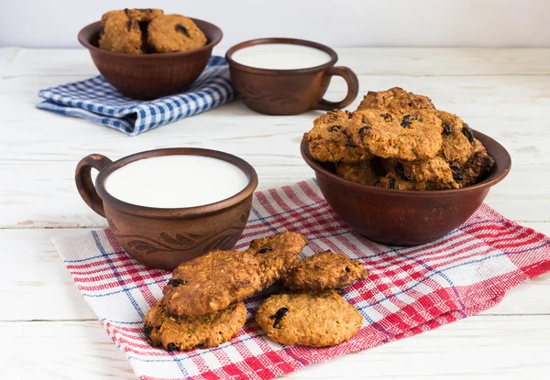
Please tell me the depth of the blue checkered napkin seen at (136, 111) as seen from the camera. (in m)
Somewhere near 1.120 meters.
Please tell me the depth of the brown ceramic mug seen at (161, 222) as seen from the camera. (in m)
Somewhere near 0.804 meters.
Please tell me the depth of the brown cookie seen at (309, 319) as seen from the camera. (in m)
Somewhere near 0.753 meters.
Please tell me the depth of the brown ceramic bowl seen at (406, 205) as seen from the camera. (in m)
Somewhere near 0.830 meters.
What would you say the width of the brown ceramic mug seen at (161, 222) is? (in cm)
Looks like 11.8 centimeters.
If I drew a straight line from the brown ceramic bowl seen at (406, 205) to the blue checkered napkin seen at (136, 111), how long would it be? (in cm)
About 38.3 centimeters.
